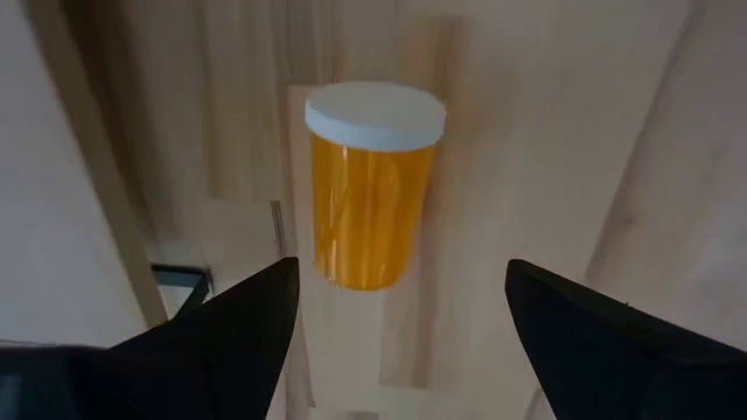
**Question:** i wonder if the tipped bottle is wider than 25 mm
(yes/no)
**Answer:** Yes

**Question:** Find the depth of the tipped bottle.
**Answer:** About 113 mm

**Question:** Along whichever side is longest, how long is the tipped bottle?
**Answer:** About 75 mm

